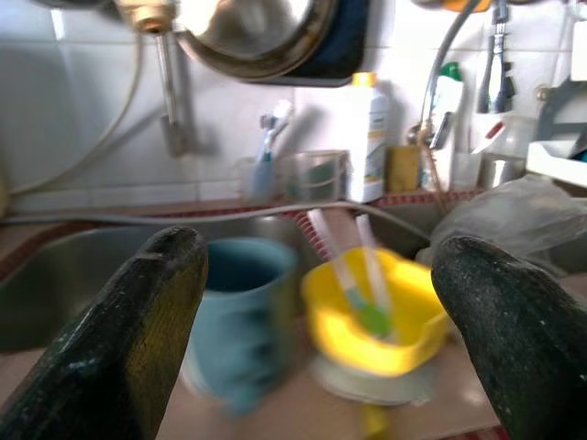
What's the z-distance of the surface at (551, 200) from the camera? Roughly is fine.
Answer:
Roughly 24 in
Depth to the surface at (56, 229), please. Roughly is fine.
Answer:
Roughly 22 in
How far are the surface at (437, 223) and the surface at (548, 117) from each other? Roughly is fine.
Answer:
Roughly 12 in
